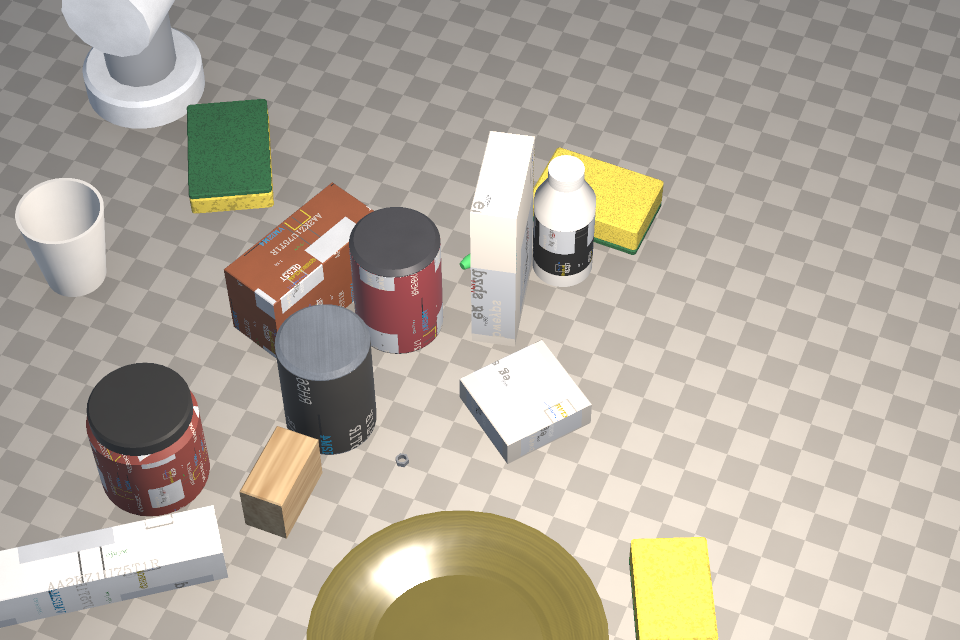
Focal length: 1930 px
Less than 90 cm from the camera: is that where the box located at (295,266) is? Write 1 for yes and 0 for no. 0
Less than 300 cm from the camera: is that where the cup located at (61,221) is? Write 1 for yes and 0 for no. 1
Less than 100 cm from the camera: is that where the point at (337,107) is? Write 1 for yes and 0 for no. 0
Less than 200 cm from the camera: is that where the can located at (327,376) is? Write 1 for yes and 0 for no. 1
